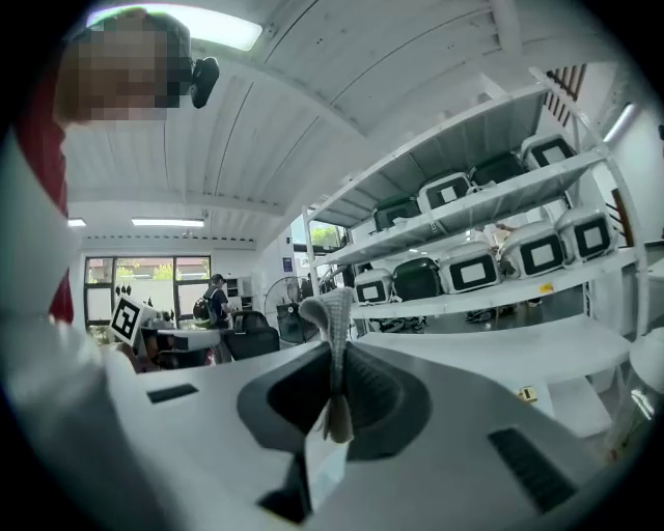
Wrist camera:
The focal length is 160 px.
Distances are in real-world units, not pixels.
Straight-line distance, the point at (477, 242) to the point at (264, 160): 2.3 m.
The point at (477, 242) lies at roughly 0.7 m from the camera.
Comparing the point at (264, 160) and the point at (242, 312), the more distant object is the point at (264, 160).
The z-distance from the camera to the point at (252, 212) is 2.4 m.
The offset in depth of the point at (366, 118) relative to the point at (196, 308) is -0.3 m.
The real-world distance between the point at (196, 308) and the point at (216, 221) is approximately 1.9 m.
